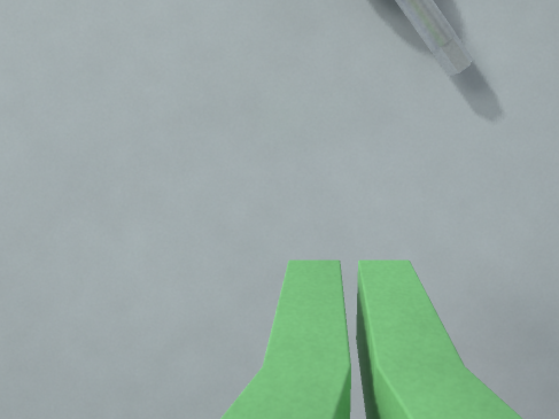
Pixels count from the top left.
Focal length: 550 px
<question>How far away along the pointing direction is the spot at (529, 396) from the gripper fingertips (inches)? Round it. Write numbers in words.</question>
<answer>three inches</answer>
<question>Should you shift left or right to be lined up with the spot at (529, 396)?</question>
<answer>right</answer>
<question>The spot at (529, 396) relative to the end effector axis, up/down, as seen from the wrist camera (inches)? Round it. Write numbers in words.</question>
<answer>three inches down</answer>
